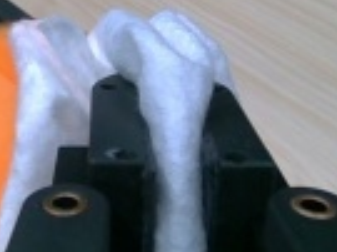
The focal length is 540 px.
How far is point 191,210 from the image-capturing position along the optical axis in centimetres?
8.2

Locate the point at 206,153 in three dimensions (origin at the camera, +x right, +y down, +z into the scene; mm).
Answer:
(5, 4, 83)

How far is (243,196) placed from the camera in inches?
3.03

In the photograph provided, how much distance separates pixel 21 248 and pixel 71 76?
50mm

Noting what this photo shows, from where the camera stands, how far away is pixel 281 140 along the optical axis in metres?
0.269

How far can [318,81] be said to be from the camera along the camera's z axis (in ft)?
0.967

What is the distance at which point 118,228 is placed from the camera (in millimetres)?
76

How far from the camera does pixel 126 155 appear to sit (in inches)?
2.99

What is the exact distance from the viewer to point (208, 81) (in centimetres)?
9.2

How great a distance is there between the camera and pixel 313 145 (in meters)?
0.266

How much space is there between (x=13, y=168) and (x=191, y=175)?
32 mm

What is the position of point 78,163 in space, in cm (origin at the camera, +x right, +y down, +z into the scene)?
(-1.5, 0.6, 8.8)

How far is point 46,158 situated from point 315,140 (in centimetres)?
19.7

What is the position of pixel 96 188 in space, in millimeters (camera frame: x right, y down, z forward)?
(-10, 8, 74)

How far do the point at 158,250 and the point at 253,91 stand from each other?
0.220 meters

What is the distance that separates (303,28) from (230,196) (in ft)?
0.875

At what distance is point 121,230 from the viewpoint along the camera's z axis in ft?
0.249
